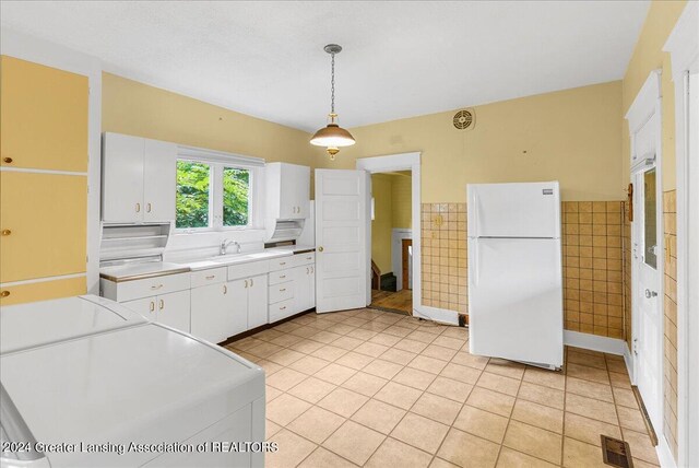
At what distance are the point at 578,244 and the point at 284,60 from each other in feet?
11.1

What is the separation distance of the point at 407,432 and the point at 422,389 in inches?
22.3

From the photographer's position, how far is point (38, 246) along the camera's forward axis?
2344 mm

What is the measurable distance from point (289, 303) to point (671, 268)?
11.9ft

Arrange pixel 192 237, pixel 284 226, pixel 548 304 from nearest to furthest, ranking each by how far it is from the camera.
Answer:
pixel 548 304 < pixel 192 237 < pixel 284 226

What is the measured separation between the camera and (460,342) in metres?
3.70

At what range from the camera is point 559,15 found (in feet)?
7.50

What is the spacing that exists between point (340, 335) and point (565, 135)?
3264mm

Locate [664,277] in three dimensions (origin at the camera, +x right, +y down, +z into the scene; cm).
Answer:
(173, 24, 187)

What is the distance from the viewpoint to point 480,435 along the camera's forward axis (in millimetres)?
2154

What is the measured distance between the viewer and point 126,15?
227 cm

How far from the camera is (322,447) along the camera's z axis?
205 centimetres

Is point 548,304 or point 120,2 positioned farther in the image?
point 548,304

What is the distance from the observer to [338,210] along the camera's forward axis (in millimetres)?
4793

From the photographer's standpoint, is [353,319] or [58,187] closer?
[58,187]

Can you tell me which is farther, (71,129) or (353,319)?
(353,319)

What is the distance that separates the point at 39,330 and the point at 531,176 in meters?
4.11

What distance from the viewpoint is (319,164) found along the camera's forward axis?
5.52 meters

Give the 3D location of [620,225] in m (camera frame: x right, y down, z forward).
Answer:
(2.66, -0.08, 3.33)

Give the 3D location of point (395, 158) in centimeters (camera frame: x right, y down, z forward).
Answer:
(64, -105, 468)

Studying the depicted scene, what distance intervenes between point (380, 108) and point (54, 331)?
3.91 meters

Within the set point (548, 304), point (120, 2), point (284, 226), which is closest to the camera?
point (120, 2)

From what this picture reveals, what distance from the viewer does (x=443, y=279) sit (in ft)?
14.2
